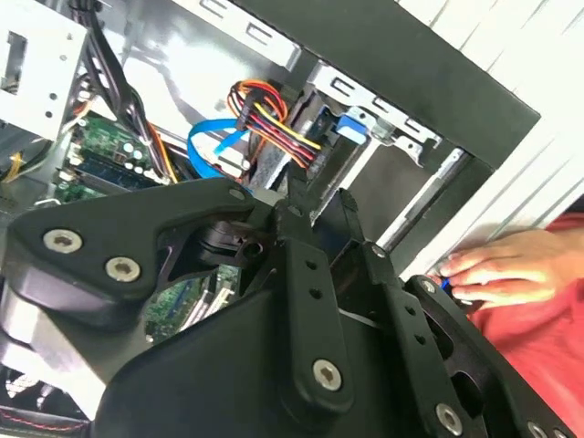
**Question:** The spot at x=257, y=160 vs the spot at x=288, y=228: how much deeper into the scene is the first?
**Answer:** 18.2 centimeters

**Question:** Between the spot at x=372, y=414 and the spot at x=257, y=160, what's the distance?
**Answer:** 24.2 centimeters

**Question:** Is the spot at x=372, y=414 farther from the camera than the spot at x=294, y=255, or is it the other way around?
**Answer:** the spot at x=294, y=255

